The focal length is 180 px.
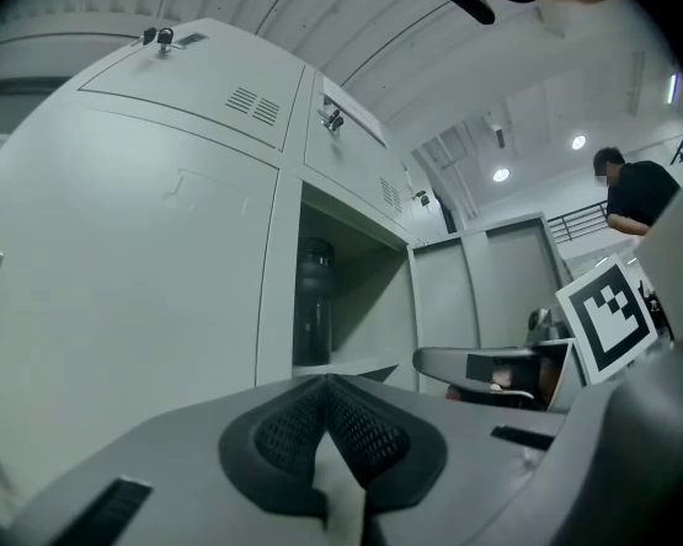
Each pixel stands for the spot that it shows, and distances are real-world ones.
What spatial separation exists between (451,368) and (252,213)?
0.195m

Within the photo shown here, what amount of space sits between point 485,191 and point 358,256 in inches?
257.30

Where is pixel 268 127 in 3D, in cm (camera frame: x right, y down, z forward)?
(-8.7, -18.4, 19.0)

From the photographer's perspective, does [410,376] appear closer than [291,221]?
No

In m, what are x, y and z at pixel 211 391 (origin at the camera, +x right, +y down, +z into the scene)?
(-0.087, 0.080, 0.093)

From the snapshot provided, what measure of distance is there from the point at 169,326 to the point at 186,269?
40 millimetres

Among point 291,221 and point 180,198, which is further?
point 291,221

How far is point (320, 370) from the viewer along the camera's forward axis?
22.1 cm

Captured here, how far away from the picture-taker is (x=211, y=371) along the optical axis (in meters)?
0.097

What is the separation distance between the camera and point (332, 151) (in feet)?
0.889

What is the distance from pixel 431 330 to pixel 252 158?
36.9cm

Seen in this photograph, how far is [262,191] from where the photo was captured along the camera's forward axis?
0.163 meters

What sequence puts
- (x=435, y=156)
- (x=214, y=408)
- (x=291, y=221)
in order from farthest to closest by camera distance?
(x=435, y=156)
(x=291, y=221)
(x=214, y=408)

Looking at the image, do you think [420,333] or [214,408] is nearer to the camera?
[214,408]

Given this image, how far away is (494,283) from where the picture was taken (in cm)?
26.4

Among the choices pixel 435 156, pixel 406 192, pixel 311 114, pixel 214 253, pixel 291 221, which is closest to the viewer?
pixel 214 253

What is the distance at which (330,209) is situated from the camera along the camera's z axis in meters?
0.251

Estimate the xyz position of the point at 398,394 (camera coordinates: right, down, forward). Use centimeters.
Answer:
(2.9, 5.9, 7.9)

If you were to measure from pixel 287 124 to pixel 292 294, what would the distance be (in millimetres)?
235

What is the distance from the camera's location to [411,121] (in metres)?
1.351

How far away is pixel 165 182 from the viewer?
101 mm

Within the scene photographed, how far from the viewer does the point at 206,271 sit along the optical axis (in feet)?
0.371

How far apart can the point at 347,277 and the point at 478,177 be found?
607.5cm
